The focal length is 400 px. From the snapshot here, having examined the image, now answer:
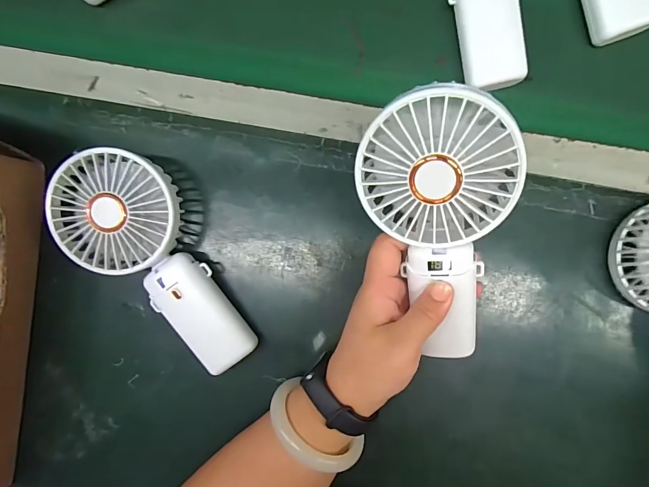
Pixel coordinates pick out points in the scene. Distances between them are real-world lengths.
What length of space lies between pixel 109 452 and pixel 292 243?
0.24 metres

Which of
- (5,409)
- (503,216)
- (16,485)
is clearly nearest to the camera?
(503,216)

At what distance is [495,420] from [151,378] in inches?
11.40

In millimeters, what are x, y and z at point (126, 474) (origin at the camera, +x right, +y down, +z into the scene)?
(-171, 201, 337)

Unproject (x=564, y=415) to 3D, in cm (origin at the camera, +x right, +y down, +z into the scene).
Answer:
(19.6, 14.1, 31.5)

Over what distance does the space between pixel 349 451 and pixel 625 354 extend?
0.761ft

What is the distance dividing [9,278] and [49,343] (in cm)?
7.5

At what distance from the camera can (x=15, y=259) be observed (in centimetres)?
29.4

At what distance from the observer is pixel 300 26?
342mm

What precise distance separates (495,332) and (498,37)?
0.23m

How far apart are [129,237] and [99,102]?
12.3 cm

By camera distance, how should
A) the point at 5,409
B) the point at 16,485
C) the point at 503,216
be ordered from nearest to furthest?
the point at 503,216, the point at 5,409, the point at 16,485

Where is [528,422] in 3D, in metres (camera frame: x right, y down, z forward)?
(0.169, 0.148, 0.318)

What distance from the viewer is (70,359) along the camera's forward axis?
335 millimetres

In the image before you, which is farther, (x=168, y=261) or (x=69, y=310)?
(x=69, y=310)

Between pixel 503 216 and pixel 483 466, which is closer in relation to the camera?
pixel 503 216

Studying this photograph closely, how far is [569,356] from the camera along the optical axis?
31.5cm

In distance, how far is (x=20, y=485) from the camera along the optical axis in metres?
0.33

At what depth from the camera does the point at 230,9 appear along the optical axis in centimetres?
35.1

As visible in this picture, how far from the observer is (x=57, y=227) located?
0.968 ft

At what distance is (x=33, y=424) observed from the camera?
0.34 metres

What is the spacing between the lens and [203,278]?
308 mm
